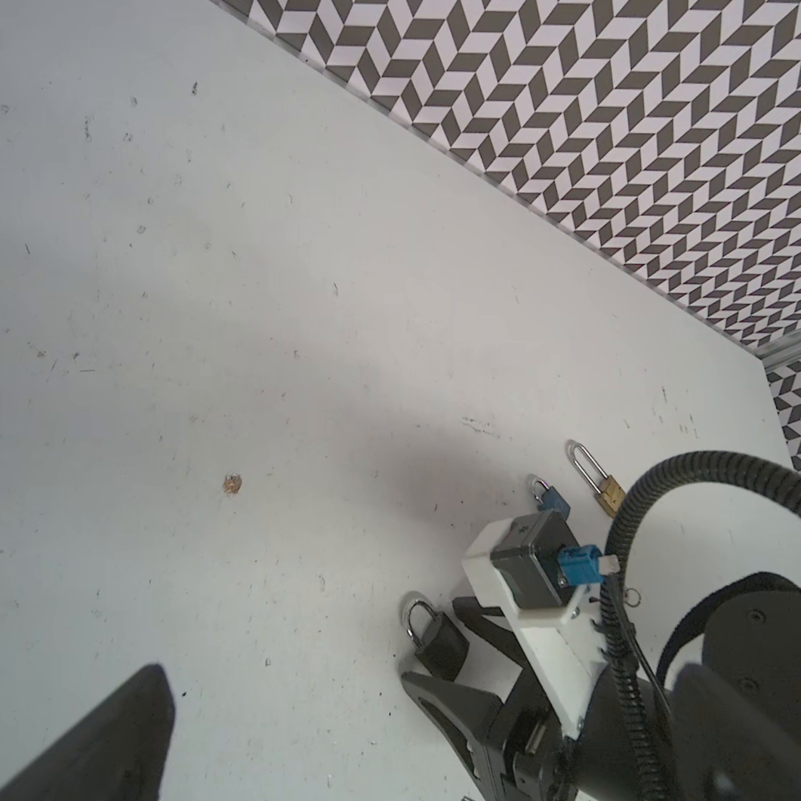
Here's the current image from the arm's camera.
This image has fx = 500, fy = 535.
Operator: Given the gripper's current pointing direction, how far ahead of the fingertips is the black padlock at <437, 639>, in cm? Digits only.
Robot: 16.1
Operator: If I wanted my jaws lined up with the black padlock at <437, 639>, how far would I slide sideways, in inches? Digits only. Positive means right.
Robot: 0.6
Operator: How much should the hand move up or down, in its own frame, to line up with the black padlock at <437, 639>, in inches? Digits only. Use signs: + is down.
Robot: 7.0
